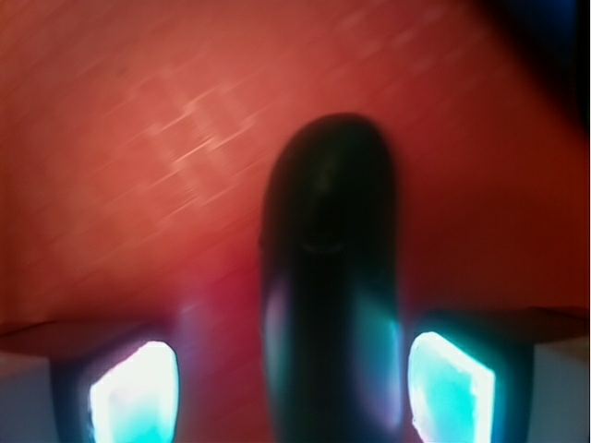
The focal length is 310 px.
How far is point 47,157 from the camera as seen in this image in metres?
0.07

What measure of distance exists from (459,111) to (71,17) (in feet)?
0.31

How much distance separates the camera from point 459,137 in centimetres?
7.4

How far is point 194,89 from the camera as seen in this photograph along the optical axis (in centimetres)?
6.9

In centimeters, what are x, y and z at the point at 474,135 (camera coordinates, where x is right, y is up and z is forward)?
(4.9, 2.3, 7.4)

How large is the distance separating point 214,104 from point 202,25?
1.8 centimetres

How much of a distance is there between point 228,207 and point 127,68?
0.04 m

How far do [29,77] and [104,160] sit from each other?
0.089ft

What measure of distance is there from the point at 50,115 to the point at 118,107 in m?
0.02

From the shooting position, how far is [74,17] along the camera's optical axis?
64 millimetres

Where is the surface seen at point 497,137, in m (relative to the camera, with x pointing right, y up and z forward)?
(0.055, 0.023, 0.074)

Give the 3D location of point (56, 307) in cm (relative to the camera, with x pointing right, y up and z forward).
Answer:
(-5.7, -2.1, 7.3)

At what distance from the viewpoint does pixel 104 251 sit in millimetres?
72

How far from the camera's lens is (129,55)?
0.07 metres

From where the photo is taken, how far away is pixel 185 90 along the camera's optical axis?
0.226 feet

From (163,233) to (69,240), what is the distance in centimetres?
2.3

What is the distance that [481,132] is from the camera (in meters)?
0.07

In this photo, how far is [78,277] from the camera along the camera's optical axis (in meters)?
0.07
